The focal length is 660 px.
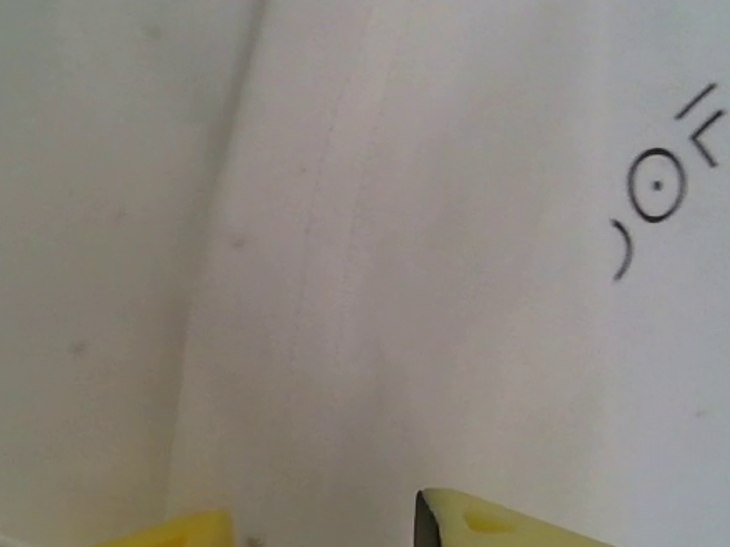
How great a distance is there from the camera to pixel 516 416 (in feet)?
0.42

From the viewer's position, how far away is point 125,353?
0.10 meters

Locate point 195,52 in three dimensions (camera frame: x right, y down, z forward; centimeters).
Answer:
(-2.5, -3.2, 9.5)

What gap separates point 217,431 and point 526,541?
5.1cm

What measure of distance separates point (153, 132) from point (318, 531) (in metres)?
0.07

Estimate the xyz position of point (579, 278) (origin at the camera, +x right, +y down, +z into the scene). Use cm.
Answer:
(4.0, 0.1, 12.7)

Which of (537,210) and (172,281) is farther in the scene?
(537,210)

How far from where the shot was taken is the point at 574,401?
132 mm

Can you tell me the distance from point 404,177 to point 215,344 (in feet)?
0.14

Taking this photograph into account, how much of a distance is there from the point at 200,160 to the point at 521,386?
73 mm

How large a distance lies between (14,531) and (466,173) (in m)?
0.09

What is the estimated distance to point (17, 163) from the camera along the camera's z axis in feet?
0.29

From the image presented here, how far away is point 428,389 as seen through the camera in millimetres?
118

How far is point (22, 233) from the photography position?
0.295 ft

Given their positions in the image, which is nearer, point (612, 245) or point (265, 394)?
point (265, 394)

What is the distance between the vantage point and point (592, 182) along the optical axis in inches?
4.91

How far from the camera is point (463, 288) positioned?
118 millimetres

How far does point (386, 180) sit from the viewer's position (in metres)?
0.11

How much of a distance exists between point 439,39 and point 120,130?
0.174 feet

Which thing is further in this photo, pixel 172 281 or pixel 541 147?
pixel 541 147

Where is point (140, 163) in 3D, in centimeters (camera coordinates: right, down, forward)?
(-3.3, -1.6, 9.4)
